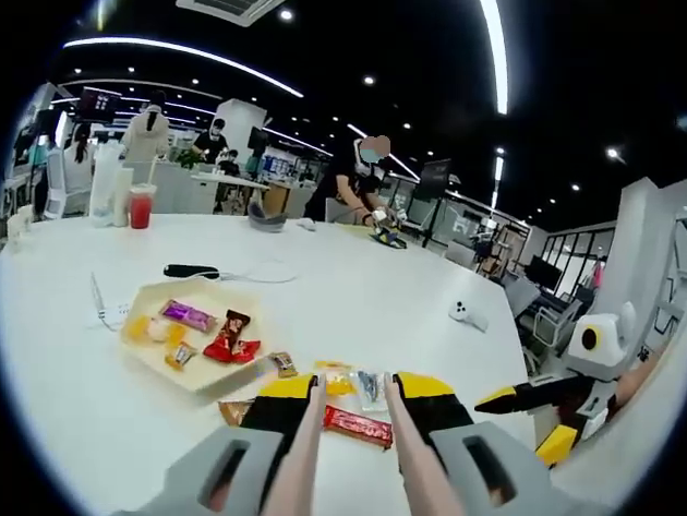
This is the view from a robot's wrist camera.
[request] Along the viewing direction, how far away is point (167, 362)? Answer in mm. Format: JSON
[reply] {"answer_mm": 185}
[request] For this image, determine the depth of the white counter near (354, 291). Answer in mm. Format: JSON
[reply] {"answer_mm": 570}
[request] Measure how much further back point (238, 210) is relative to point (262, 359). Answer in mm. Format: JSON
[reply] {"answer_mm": 3708}
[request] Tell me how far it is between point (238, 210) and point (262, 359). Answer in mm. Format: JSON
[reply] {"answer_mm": 4283}
